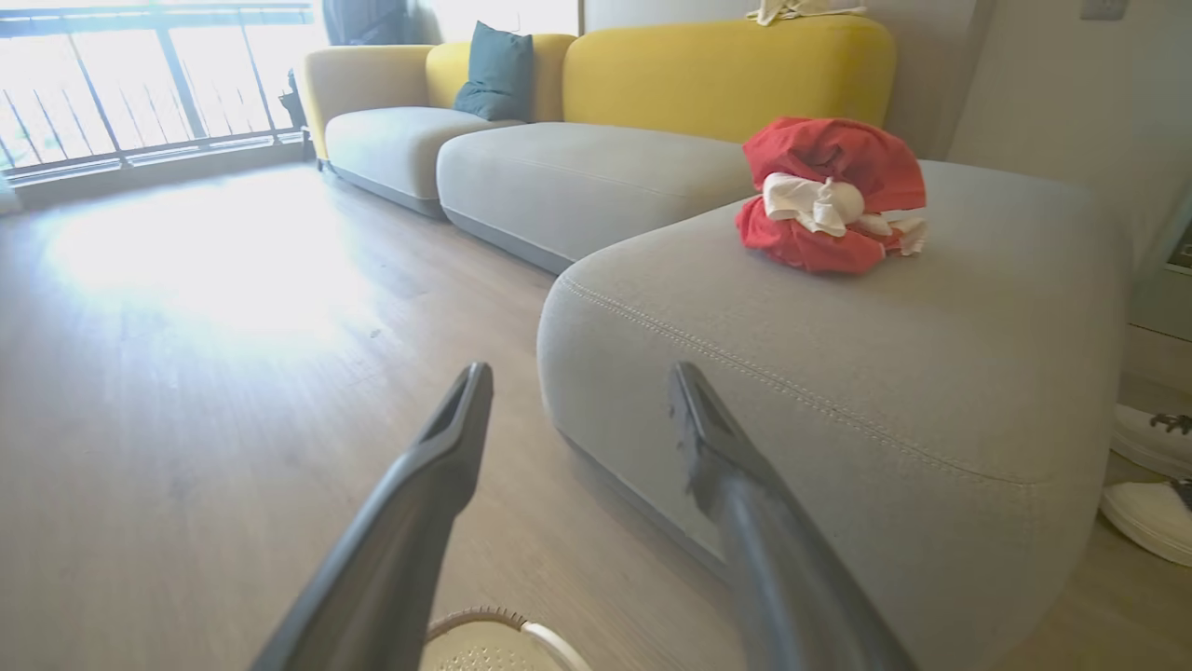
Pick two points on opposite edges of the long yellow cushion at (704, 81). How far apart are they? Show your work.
Actual size: about 103.1 cm
Edge pixels: (563, 88), (893, 74)
Apparent size = sqrt((893 - 563)^2 + (88 - 74)^2) = 330 px
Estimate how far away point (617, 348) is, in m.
0.51
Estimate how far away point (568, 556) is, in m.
0.60
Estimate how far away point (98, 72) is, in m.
2.20
